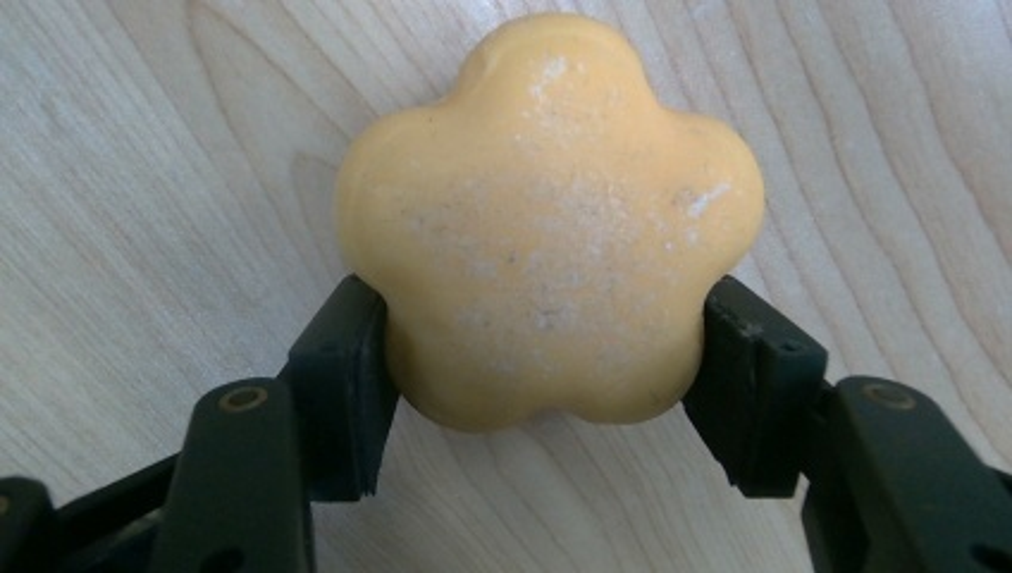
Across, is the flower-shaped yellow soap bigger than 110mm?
No
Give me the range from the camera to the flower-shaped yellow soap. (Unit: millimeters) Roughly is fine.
67
